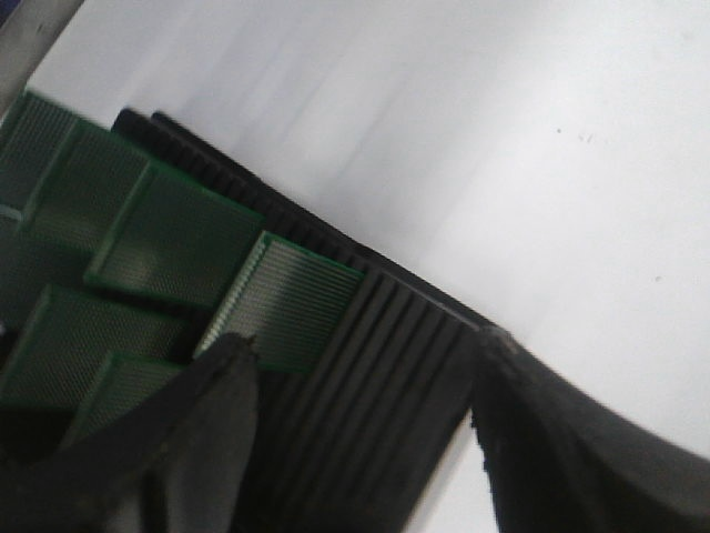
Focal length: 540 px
Prompt: What's the as-the-crow-flies distance from point 445,79 to point 427,204, in cm? Round it.
Response: 8

Prompt: Now find how far point 688,351 is from point 321,46. (Unit: cm) Round it.
Response: 28

Prompt: Estimate, in the real 3D scene, the distance from point 143,222 to point 125,318. (Unit: cm) Round it.
Response: 6

Prompt: which of point 445,79 and point 125,318 does the camera see from farther away
Response: point 445,79

Prompt: What distance is point 688,351 from the camera at, in cm? Round it.
Response: 27

Prompt: Looking at this photo, what's the depth of point 321,46, in cm? Round it.
Response: 36

